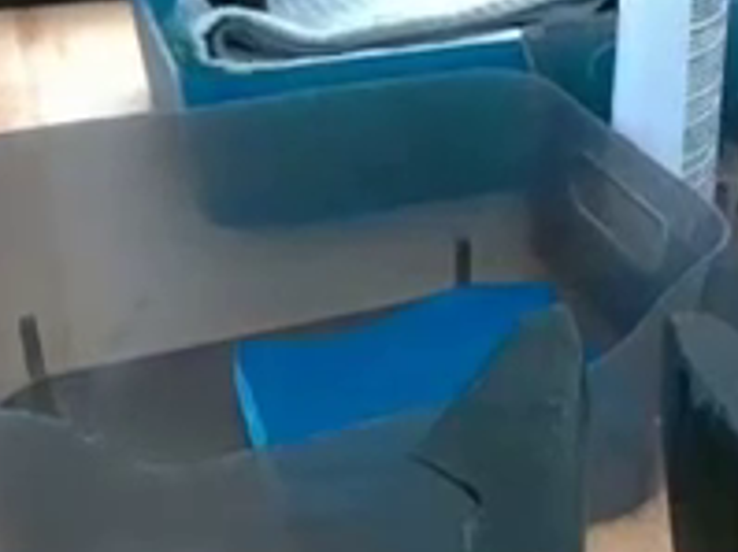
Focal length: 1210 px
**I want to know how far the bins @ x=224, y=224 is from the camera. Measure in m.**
0.39

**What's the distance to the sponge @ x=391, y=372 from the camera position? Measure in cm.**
36

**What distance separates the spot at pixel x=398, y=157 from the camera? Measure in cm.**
40

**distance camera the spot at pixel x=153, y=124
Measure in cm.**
37

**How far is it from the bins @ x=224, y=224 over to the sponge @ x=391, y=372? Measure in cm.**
8

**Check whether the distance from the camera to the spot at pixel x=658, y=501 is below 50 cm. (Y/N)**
Y

